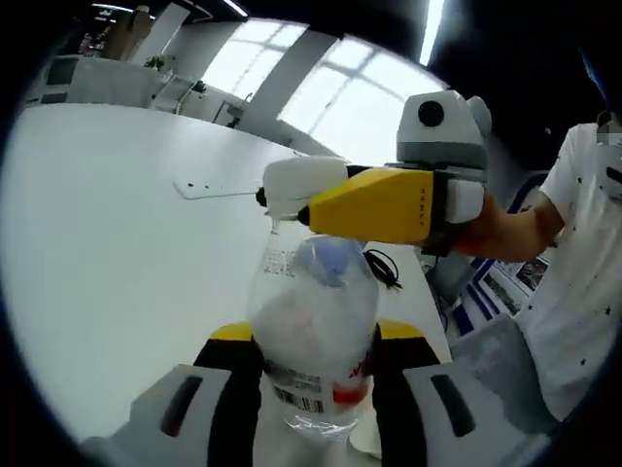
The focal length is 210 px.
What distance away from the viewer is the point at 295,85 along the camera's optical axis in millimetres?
2413

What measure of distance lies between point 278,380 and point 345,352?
0.043 metres

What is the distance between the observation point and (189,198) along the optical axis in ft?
0.866

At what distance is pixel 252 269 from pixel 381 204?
0.210 metres

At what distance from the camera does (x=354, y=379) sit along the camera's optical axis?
7.7 cm

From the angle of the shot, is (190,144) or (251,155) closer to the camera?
(190,144)

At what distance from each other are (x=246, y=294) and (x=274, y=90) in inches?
127.37

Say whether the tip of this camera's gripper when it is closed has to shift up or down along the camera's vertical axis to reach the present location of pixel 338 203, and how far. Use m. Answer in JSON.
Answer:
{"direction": "up", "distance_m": 0.058}

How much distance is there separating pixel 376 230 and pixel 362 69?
10.269 ft

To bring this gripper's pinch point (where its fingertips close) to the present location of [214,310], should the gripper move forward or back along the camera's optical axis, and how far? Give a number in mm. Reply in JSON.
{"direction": "forward", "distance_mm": 35}

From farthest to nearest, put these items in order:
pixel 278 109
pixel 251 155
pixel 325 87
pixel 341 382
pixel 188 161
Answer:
pixel 278 109 > pixel 325 87 > pixel 251 155 > pixel 188 161 > pixel 341 382

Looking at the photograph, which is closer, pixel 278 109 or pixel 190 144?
pixel 190 144

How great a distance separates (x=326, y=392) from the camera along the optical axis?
7.5cm

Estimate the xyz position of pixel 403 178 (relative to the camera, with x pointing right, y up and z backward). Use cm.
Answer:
(2.8, 1.7, -6.1)

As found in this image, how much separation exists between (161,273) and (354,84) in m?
2.993

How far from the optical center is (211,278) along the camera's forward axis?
186mm

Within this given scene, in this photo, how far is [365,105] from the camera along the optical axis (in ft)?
7.431

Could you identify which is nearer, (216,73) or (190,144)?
(190,144)

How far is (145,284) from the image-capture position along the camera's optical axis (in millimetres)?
127

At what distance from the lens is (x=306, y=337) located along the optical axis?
0.070 meters

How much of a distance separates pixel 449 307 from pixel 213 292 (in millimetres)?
2151

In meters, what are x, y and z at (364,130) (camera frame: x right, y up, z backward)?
(0.610, 1.284, -2.346)

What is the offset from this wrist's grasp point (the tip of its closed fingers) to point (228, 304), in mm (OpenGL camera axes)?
(-83, -20, -52)

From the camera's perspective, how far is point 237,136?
0.845 metres

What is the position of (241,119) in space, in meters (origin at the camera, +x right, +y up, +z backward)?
(-1.102, 1.627, -2.505)

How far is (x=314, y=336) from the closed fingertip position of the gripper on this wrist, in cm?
5.6

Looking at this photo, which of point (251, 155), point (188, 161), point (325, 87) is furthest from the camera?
point (325, 87)
